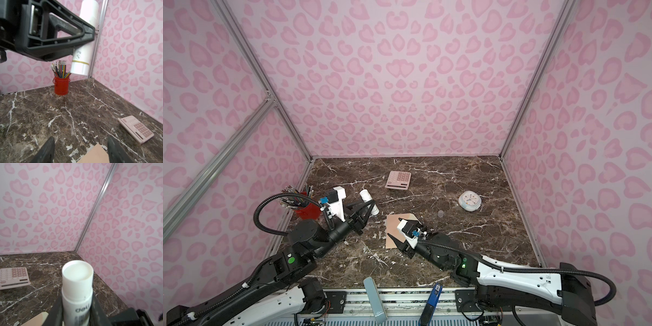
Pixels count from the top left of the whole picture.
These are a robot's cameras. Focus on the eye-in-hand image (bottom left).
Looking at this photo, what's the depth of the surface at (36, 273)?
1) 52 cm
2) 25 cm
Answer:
1
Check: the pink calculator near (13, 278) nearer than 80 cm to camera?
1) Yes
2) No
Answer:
1
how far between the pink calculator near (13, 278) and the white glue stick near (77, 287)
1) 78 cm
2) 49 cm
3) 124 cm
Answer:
2
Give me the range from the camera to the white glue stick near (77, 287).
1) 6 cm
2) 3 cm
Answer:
1
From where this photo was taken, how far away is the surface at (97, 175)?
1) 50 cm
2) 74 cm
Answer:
2
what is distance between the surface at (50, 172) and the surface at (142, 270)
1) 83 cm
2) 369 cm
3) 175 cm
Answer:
1
